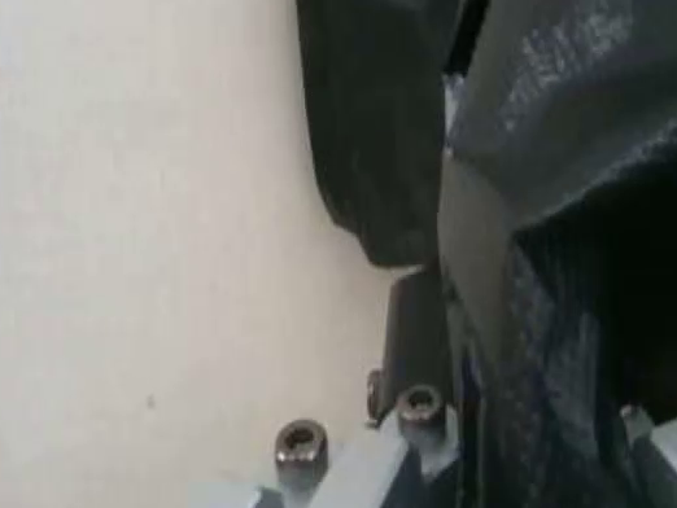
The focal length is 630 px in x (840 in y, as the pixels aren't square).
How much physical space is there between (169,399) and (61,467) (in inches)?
2.79

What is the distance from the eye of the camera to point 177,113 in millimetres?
338

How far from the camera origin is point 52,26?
0.321 metres

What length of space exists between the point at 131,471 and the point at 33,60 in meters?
0.187

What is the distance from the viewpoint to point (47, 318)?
374 millimetres

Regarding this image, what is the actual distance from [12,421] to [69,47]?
170 mm

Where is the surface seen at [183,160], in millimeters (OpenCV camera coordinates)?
(-79, -37, 347)

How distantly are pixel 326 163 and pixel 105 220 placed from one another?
119 millimetres

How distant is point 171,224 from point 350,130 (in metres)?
0.107

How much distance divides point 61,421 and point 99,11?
0.182 m

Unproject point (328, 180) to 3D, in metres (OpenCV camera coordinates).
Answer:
(-0.004, -0.029, 0.338)

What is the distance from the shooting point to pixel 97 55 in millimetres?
327

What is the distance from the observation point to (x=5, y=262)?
362mm

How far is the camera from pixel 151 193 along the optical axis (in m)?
0.352

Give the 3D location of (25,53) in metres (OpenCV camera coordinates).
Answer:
(-0.148, -0.073, 0.325)

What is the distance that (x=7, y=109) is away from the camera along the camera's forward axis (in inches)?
13.17

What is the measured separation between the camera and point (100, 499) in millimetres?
412

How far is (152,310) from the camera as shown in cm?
37.5
